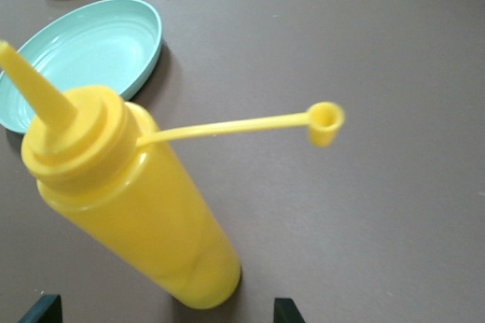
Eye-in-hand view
Suppose the picture is rotated 270 degrees counterclockwise. Is the bottle located at (130,193) then in the bottom or top half?
Answer: Top.
In which direction, right or left, would the bottle located at (130,193) travel across the frame if it were taken away from the middle?
Answer: Left.
If something struck the plate located at (106,42) on its right as seen in the photo, would the plate located at (106,42) move toward the middle or the edge of the frame?
Answer: The edge.
